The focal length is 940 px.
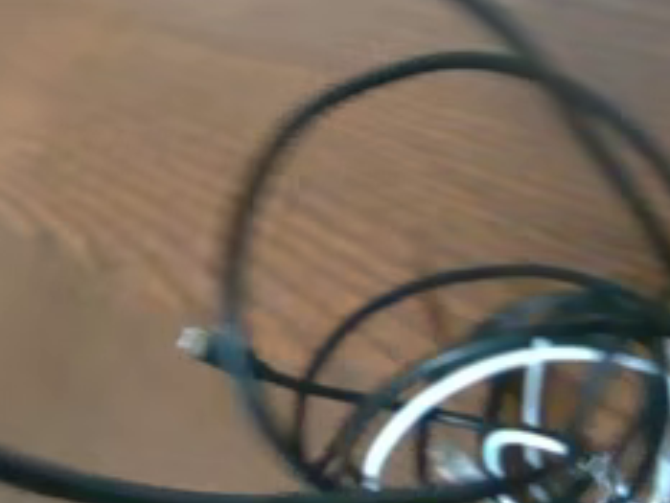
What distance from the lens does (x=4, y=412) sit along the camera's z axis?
0.470 meters

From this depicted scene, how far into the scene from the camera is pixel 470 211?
399mm

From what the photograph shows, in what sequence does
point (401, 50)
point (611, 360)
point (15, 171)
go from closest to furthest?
point (611, 360)
point (401, 50)
point (15, 171)

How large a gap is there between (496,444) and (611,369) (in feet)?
0.155

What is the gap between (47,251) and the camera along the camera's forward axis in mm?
514

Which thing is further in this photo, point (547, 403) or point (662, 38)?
point (662, 38)

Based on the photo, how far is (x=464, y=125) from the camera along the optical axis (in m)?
0.423

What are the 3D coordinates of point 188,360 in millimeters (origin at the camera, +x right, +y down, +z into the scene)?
(-69, 51, 430)

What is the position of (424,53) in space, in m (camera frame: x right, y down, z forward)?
(0.041, -0.095, 0.455)

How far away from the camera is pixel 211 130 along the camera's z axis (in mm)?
498

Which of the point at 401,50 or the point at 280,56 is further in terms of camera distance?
the point at 280,56

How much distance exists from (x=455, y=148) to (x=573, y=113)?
51 mm

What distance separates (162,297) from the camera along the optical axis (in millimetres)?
458

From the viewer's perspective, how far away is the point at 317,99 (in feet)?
1.555

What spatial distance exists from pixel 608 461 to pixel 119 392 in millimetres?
230

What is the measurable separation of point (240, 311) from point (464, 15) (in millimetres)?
177

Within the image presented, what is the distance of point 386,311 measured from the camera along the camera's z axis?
39.4 cm

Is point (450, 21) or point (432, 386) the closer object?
point (432, 386)

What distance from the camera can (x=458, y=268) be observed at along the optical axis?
38.8 centimetres

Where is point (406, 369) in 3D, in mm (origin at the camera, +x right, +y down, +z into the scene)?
(27, 45, 360)

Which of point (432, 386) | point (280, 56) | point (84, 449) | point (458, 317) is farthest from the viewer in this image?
point (280, 56)

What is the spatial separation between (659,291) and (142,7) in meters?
0.379

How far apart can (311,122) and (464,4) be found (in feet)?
0.297
